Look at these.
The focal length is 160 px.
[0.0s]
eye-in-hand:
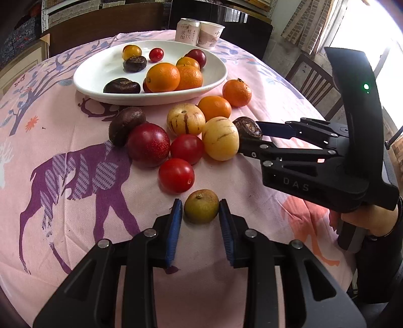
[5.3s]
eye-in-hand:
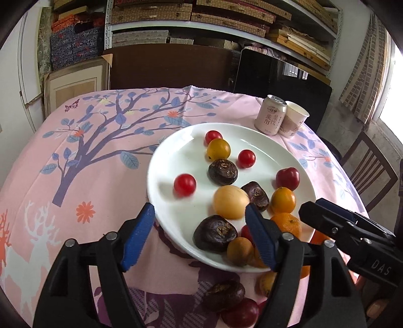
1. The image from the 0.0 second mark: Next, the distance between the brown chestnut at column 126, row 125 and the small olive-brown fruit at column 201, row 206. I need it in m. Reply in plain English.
The direct distance between the brown chestnut at column 126, row 125 and the small olive-brown fruit at column 201, row 206 works out to 0.090 metres.
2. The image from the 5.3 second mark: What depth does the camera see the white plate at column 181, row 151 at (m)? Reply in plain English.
The range from the camera to the white plate at column 181, row 151 is 0.244 metres.
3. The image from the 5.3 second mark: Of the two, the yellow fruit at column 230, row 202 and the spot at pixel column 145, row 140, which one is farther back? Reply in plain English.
Between the yellow fruit at column 230, row 202 and the spot at pixel column 145, row 140, the greater distance from the camera belongs to the spot at pixel column 145, row 140.
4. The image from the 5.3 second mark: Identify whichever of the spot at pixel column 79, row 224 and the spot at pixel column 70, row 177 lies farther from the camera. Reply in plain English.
Depth comparison of the spot at pixel column 79, row 224 and the spot at pixel column 70, row 177: the farther is the spot at pixel column 70, row 177.
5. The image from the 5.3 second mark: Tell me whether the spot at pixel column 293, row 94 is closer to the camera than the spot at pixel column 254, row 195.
No
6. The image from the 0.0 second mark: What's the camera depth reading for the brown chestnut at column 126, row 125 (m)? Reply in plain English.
The range from the camera to the brown chestnut at column 126, row 125 is 0.118 metres.
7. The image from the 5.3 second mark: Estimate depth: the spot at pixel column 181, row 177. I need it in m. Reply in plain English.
Measured from the camera, the spot at pixel column 181, row 177 is 0.183 metres away.
